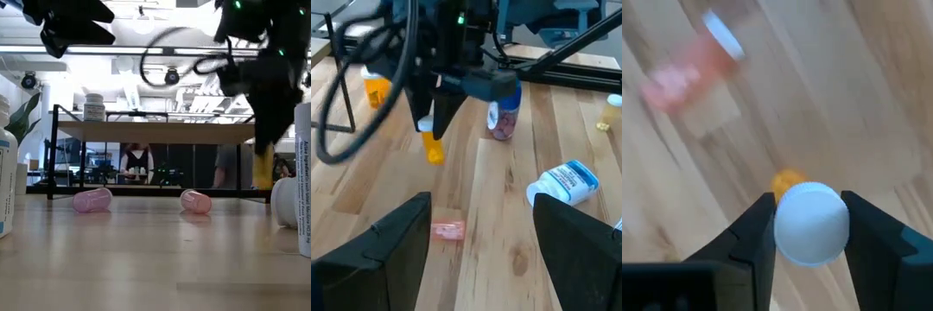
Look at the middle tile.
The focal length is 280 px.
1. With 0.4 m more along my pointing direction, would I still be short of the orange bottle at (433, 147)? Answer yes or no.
No.
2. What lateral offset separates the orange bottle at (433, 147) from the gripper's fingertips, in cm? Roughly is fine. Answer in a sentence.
For the fingers to line up with the orange bottle at (433, 147), the hand should shift 5 cm left.
